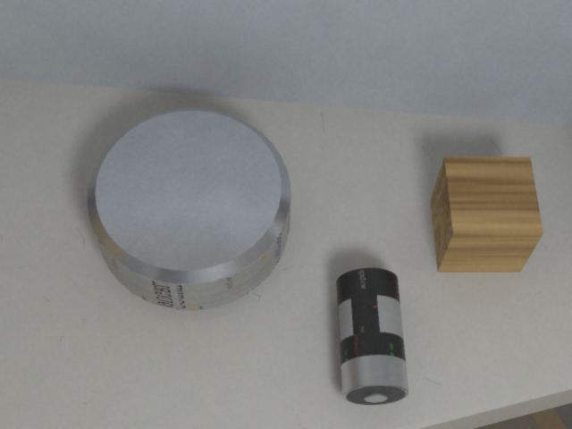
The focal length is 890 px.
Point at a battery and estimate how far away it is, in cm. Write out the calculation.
Pixel: (371, 337)
Edge pixels: (368, 268), (376, 404)
Apparent size = sqrt((376 - 368)**2 + (404 - 268)**2) = 136 px
Real size ~ 5.4 cm
Depth = focal length * real size / apparent size = 890 * 5.4 / 136 = 35.3 cm
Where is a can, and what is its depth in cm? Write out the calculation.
Pixel: (190, 208)
Edge pixels: (88, 209), (290, 209)
Apparent size = 290 - 88 = 202 px
Real size ~ 8.3 cm
Depth = focal length * real size / apparent size = 890 * 8.3 / 202 = 36.6 cm
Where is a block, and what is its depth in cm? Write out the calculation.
Pixel: (485, 214)
Edge pixels: (486, 156), (486, 272)
Apparent size = 272 - 156 = 116 px
Real size ~ 5.1 cm
Depth = focal length * real size / apparent size = 890 * 5.1 / 116 = 39.1 cm
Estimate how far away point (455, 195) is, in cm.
36.9
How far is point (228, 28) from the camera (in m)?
0.391
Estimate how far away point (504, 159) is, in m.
0.378
